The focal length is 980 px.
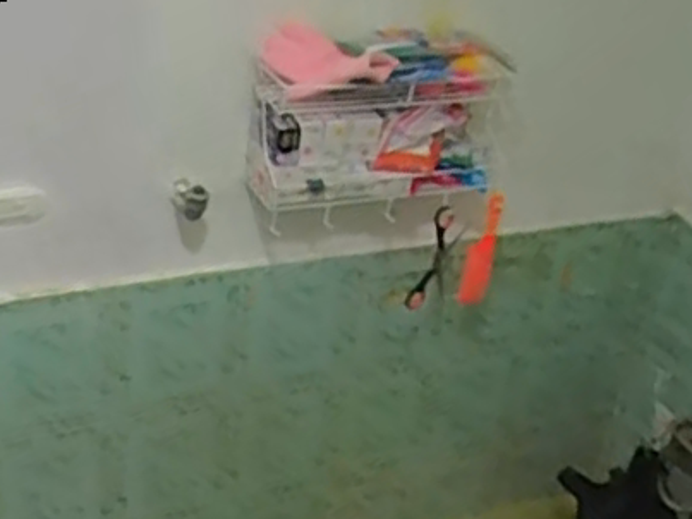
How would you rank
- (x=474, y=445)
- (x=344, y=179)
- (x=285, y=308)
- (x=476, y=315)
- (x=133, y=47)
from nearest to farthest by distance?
(x=133, y=47) < (x=344, y=179) < (x=285, y=308) < (x=476, y=315) < (x=474, y=445)

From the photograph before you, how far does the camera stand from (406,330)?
186.1 centimetres

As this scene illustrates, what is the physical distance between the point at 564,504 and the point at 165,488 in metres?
1.133

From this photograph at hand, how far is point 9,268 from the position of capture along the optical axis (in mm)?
1412

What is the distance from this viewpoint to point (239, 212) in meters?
1.550

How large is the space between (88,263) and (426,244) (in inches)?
22.41

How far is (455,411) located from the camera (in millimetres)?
2068

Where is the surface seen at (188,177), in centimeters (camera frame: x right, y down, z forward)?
(-24.0, -12.4, 147.9)

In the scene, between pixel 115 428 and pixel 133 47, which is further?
pixel 115 428

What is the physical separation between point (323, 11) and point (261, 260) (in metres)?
0.423

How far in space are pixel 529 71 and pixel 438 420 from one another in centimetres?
73.3

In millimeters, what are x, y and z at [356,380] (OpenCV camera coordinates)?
(20, 232, 1875)

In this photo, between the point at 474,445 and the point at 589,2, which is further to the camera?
the point at 474,445

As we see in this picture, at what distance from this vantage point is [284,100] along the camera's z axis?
140.3 cm

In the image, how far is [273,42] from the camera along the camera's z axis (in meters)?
1.448

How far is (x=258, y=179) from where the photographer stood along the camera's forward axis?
1469mm

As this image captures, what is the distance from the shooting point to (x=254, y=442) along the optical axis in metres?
1.810

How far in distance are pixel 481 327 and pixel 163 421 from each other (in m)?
0.669

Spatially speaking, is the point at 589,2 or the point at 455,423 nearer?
the point at 589,2

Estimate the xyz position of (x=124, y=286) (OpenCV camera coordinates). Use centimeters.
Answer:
(-34.6, 4.2, 151.6)

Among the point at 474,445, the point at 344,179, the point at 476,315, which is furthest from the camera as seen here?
the point at 474,445

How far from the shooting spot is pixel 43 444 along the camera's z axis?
158.8cm

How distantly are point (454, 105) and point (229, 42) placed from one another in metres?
0.393
